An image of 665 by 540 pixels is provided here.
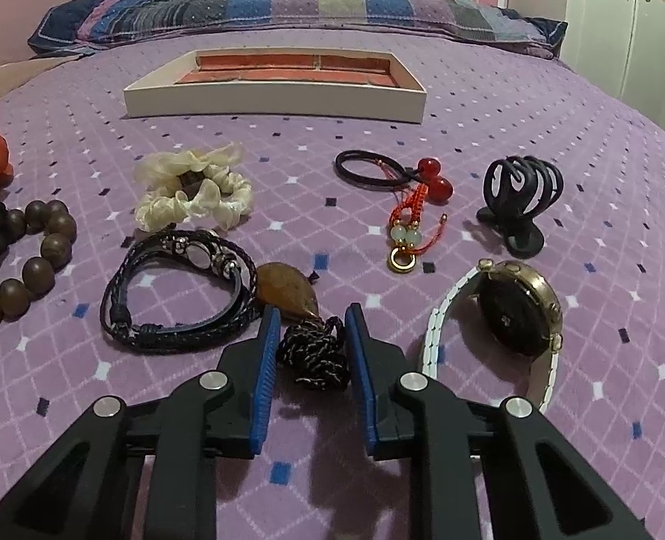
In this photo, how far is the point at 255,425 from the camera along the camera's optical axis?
6.7 centimetres

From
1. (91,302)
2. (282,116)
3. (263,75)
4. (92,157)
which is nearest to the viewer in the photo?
(91,302)

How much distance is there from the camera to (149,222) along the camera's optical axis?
0.154m

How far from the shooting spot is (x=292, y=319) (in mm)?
141

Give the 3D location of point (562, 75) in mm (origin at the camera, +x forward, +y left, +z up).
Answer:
(761, -707, 550)

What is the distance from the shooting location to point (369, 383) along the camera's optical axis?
80 millimetres

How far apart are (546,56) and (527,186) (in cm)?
132.9

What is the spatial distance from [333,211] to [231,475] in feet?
0.478

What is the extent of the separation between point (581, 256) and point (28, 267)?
0.311m

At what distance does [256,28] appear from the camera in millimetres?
930

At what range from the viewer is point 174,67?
1.337ft

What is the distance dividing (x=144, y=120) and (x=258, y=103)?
129mm

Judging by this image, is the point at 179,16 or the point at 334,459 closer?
the point at 334,459

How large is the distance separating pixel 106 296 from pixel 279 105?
257 mm

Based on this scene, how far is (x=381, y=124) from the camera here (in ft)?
1.046

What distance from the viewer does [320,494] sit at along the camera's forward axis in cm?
10.0

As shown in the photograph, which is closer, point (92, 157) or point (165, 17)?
point (92, 157)

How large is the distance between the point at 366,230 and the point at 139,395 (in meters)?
0.136

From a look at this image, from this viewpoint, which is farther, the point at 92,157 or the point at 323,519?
the point at 92,157

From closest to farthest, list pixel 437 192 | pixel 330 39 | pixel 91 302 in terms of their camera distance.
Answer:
pixel 91 302 → pixel 437 192 → pixel 330 39

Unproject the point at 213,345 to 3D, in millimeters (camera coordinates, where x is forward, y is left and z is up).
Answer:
(132, 47, -31)

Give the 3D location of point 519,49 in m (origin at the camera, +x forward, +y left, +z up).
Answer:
(0.973, -0.717, 0.783)

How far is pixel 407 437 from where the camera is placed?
2.58 inches
